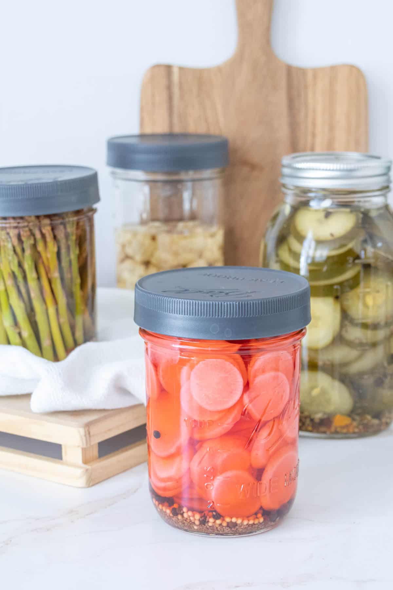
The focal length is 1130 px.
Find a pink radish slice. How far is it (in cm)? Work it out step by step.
Position in the image: (214, 424)
Opposite edges: (190, 435), (242, 409)
Apparent size = sqrt((242 - 190)^2 + (435 - 409)^2) = 58 px
Physical size: about 3.2 cm
Depth = focal length * physical size / apparent size = 1130 * 3.2 / 58 = 62.3 cm
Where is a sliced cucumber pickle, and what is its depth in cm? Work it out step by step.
Position in the image: (316, 266)
Opposite edges: (279, 259), (357, 268)
Apparent size = sqrt((357 - 279)^2 + (268 - 259)^2) = 79 px
Physical size: about 5.2 cm
Depth = focal length * physical size / apparent size = 1130 * 5.2 / 79 = 74.4 cm
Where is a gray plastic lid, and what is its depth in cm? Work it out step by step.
Position in the image: (222, 303)
Opposite edges: (135, 303), (308, 303)
Apparent size = 308 - 135 = 173 px
Physical size: about 9.5 cm
Depth = focal length * physical size / apparent size = 1130 * 9.5 / 173 = 62.1 cm
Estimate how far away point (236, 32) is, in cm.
95.2
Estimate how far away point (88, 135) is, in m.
1.024
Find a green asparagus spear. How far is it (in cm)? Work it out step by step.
Position in the image: (37, 295)
Opposite edges: (24, 227), (50, 360)
Apparent size = sqrt((50 - 24)^2 + (360 - 227)^2) = 136 px
Physical size: about 9.2 cm
Depth = focal length * physical size / apparent size = 1130 * 9.2 / 136 = 76.4 cm
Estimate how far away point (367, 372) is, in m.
0.756
